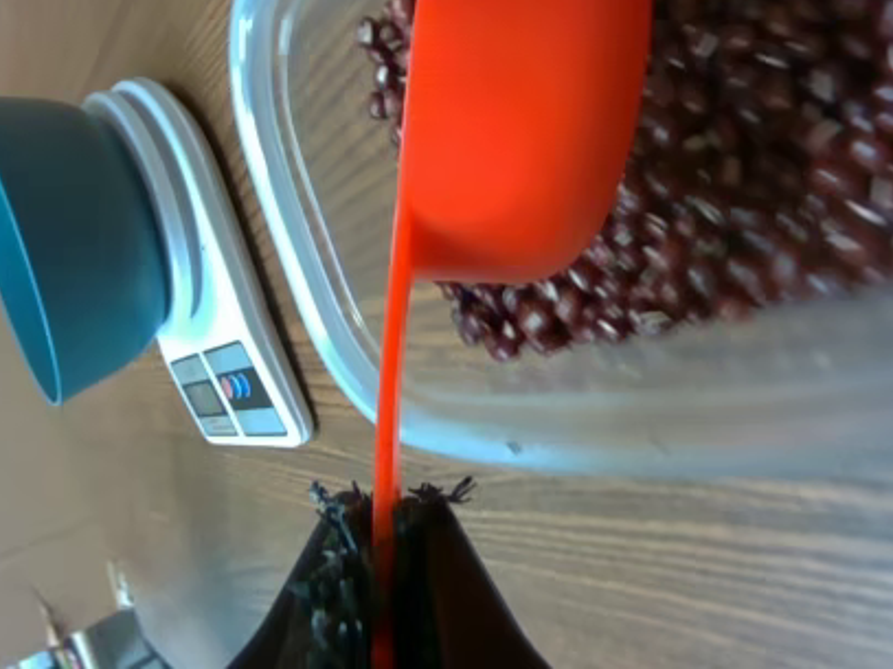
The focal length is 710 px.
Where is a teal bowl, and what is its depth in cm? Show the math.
Pixel: (47, 167)
Edge pixels: (23, 98), (116, 370)
Size in the image = sqrt((116 - 23)^2 + (370 - 98)^2) = 287 px
True size ≈ 13.9 cm
Depth = focal length * true size / size in the image = 710 * 13.9 / 287 = 34.4 cm
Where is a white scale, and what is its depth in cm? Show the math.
Pixel: (218, 338)
Edge pixels: (121, 81), (259, 444)
Size in the image = sqrt((259 - 121)^2 + (444 - 81)^2) = 388 px
True size ≈ 21.1 cm
Depth = focal length * true size / size in the image = 710 * 21.1 / 388 = 38.6 cm
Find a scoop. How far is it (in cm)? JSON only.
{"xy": [529, 44], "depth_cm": 9.4}
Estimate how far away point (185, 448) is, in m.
0.581
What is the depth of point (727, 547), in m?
0.188
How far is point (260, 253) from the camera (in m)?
0.364
